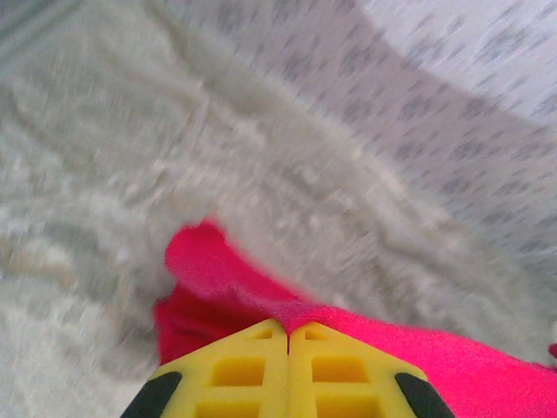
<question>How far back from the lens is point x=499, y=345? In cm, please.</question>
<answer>55.8cm.</answer>
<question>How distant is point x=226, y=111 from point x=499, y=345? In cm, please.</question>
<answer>57.0cm.</answer>
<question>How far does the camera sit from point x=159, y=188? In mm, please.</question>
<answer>367mm.</answer>
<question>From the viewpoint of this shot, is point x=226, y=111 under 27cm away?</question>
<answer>No.</answer>
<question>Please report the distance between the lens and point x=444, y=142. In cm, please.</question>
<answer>53.3cm.</answer>
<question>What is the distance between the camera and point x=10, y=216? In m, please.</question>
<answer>0.292m.</answer>
